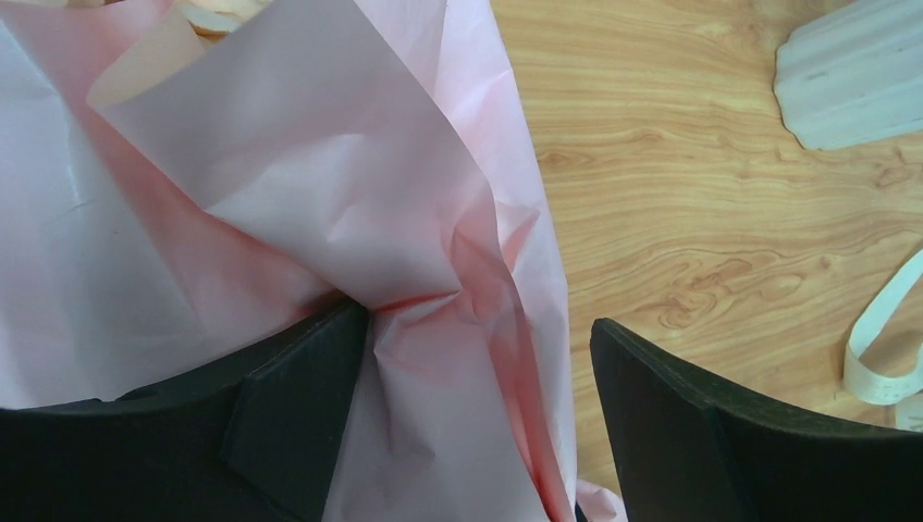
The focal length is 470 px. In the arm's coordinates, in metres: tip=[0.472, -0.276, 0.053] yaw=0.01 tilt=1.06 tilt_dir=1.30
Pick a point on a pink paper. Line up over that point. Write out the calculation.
Pink paper: at (270, 179)
Spot straight below the gripper: (467, 324)
Offset right in the picture ≈ -0.061 m
Offset up in the picture ≈ 0.038 m
Picture right, in the arm's axes = (cos(yaw), sin(yaw)) = (cos(0.01), sin(0.01)) = (1.000, 0.010)
Picture up, in the arm's axes = (-sin(yaw), cos(yaw)) = (-0.010, 1.000)
Move = offset right × picture right + offset up × picture up = -0.061 × (1.000, 0.010) + 0.038 × (-0.010, 1.000) = (-0.061, 0.037) m
Target = tip + move = (0.472, -0.276) + (-0.061, 0.037) = (0.411, -0.239) m
Length of the move = √((-0.061)² + 0.037²) = 0.071 m
Lined up to begin with (within 0.02 m)? 0.071 ≥ 0.02, so no
